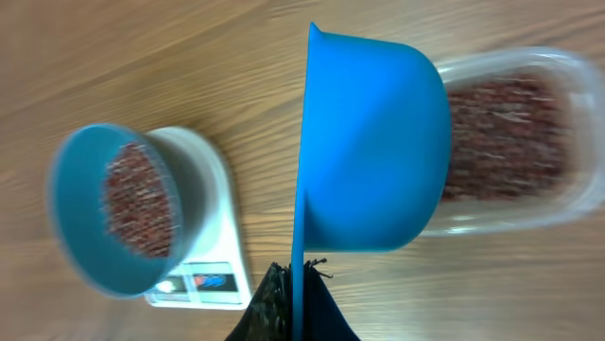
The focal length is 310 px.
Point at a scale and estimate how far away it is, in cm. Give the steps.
Location: (206, 283)
Endpoints: (197, 308), (198, 134)
Apparent span = √((198 − 197)² + (308 − 134)²) = 174 px
Physical span ≈ 21.1 cm
Distance from the camera = focal length × physical span ÷ apparent span = 310 × 21.1 ÷ 174 = 37.6 cm
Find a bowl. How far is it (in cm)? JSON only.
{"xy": [123, 274], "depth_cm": 31.8}
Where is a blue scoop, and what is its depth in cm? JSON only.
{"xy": [374, 155], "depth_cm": 9.7}
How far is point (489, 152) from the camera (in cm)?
23.5
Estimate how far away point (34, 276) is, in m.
0.51
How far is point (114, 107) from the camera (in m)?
0.41
